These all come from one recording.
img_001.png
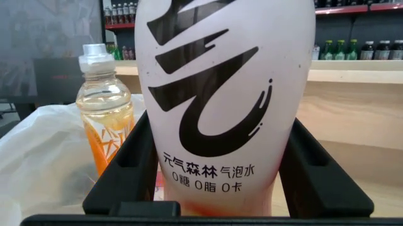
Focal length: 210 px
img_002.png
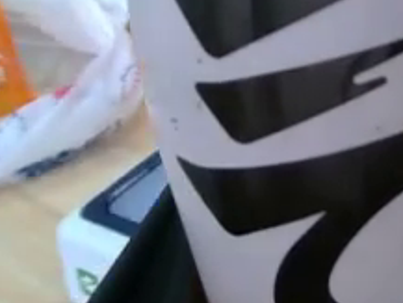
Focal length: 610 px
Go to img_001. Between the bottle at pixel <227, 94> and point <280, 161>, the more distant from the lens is point <280, 161>.
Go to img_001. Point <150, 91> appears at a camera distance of 7.3 cm.
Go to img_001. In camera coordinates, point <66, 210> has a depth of 28.8 cm.
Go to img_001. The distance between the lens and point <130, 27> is 188.3 cm.
